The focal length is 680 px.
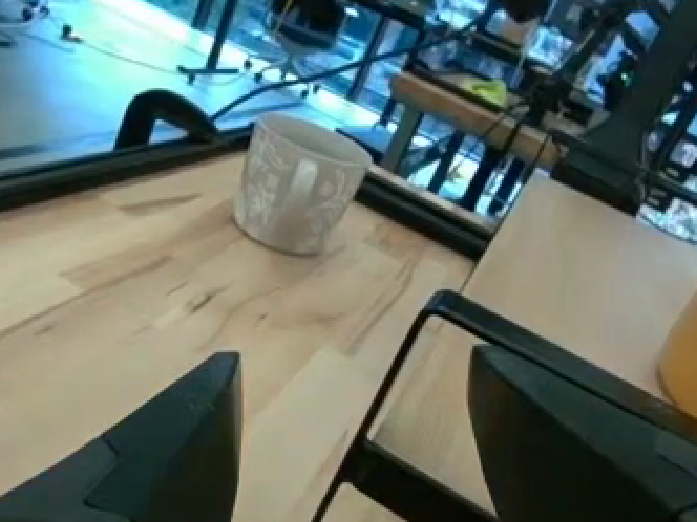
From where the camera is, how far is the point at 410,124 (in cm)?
204.4

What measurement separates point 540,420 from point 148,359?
315 mm

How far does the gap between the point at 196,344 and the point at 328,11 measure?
141.18 inches

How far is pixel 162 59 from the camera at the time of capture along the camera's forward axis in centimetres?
384.1

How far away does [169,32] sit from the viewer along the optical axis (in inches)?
166.24

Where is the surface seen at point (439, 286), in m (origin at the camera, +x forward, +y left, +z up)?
(0.644, -0.083, -0.024)

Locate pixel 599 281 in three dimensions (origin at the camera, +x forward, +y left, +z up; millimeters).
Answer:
(317, -112, -10)

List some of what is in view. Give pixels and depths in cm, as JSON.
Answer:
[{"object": "pale grey-white mug", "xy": [299, 185], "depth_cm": 53.3}]

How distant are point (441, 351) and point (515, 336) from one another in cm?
2.1

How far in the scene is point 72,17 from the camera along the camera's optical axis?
12.799 feet

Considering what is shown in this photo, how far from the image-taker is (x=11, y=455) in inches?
10.71

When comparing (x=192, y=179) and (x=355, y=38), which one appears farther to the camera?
(x=355, y=38)

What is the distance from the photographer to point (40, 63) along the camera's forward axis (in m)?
3.125

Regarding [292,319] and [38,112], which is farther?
[38,112]

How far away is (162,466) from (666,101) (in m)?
0.695

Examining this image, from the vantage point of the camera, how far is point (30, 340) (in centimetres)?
33.9

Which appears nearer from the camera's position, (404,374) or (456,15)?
(404,374)

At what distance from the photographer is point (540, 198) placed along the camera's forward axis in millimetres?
431
